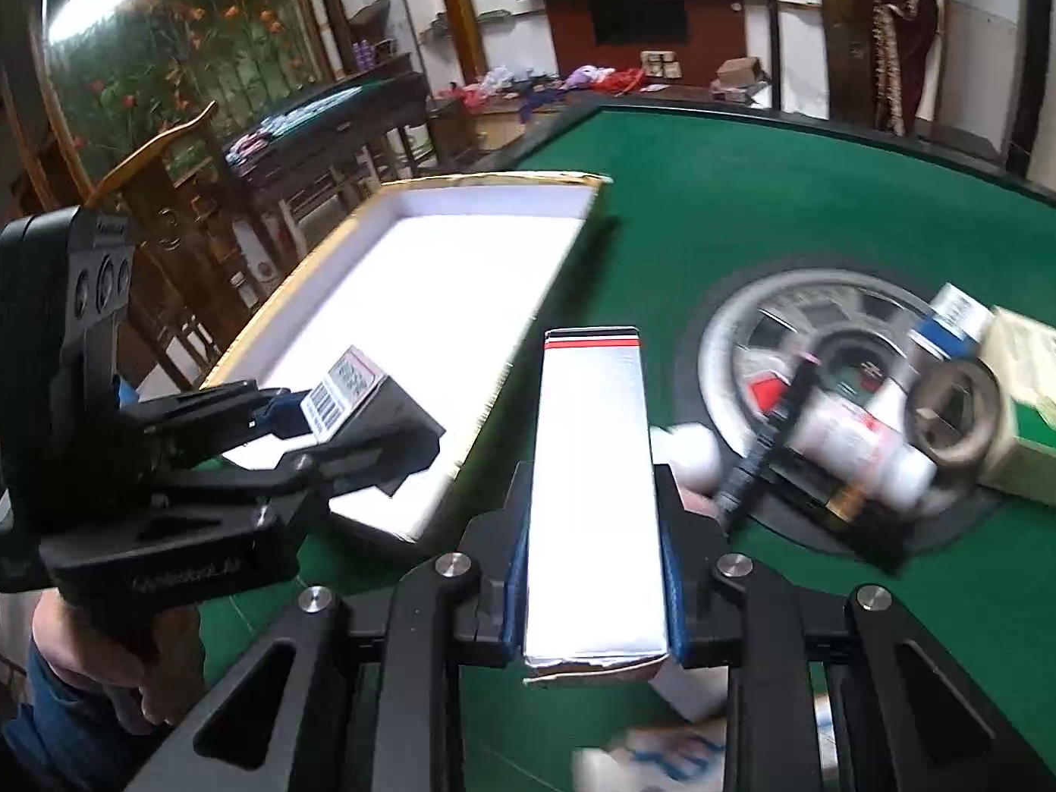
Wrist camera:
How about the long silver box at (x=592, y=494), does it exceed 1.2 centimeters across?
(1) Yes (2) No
1

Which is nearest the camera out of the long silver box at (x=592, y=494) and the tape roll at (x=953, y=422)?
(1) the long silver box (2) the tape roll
1

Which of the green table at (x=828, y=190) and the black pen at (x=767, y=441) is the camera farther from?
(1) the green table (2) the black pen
1

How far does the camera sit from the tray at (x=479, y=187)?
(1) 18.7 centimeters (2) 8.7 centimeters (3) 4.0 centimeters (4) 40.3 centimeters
4

